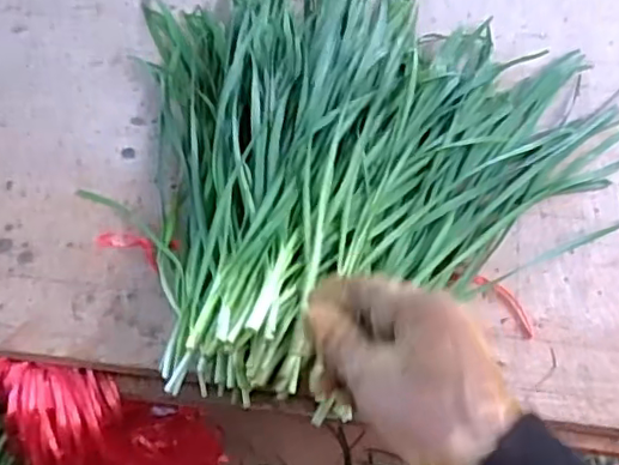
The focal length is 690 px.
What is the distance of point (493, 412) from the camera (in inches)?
10.45

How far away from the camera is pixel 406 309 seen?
11.55 inches

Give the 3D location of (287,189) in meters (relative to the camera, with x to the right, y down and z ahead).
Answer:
(-0.013, -0.026, 0.451)

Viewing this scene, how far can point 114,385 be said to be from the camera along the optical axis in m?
0.467

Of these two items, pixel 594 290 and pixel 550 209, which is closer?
pixel 594 290

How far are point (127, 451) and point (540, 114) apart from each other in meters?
0.413

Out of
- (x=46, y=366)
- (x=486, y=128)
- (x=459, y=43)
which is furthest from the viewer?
(x=459, y=43)

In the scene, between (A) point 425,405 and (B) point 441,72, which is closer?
(A) point 425,405

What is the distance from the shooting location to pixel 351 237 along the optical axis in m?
0.432

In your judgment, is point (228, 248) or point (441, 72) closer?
point (228, 248)

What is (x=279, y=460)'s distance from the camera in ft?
2.574

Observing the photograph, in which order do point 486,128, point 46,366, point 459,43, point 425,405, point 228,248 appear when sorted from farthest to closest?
point 459,43 → point 486,128 → point 46,366 → point 228,248 → point 425,405

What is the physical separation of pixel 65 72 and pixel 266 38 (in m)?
0.182

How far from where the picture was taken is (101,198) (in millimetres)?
550

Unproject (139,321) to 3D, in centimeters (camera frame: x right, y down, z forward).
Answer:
(-11.3, 6.1, 47.6)

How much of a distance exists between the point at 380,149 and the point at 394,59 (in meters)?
0.108

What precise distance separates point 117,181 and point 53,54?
0.585ft

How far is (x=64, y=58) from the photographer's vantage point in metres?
0.658

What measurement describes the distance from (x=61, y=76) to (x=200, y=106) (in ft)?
0.499

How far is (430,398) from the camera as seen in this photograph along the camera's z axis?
0.269 m

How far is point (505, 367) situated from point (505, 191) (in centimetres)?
14.0

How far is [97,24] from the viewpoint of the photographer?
0.686 m

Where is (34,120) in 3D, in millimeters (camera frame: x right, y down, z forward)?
(-227, -91, 611)
